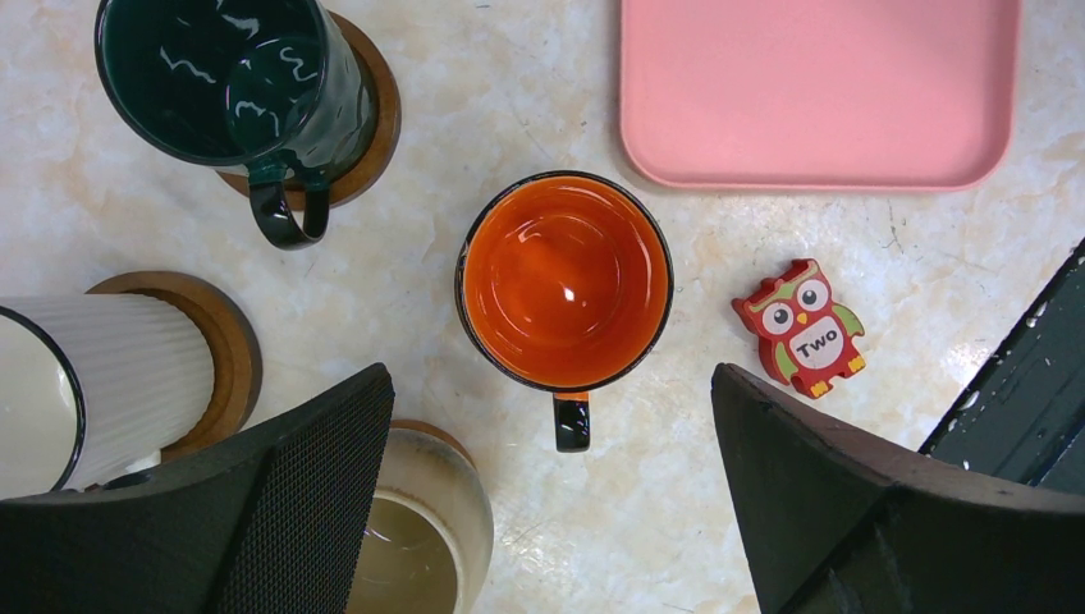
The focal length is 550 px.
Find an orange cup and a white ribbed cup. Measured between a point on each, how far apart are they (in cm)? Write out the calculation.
Orange cup: at (566, 282), depth ≈ 30.6 cm
White ribbed cup: at (102, 384), depth ≈ 21.8 cm
Difference in the image plane ≈ 19.3 cm
Depth difference = 30.6 − 21.8 = 8.8 cm
Straight-line distance = √(difference in the image plane² + depth difference²) = √(19.3² + 8.8²) = 21.2 cm
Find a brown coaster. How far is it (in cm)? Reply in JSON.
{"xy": [387, 108], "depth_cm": 29.8}
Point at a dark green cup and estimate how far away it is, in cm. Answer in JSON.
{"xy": [230, 77], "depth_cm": 28.7}
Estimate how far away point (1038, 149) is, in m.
0.319
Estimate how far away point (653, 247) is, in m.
0.233
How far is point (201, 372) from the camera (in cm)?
28.7
